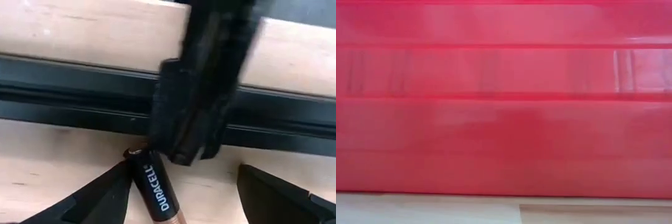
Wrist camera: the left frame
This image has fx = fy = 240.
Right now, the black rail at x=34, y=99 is 6.9 cm from the gripper tips.
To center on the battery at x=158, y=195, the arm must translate left.
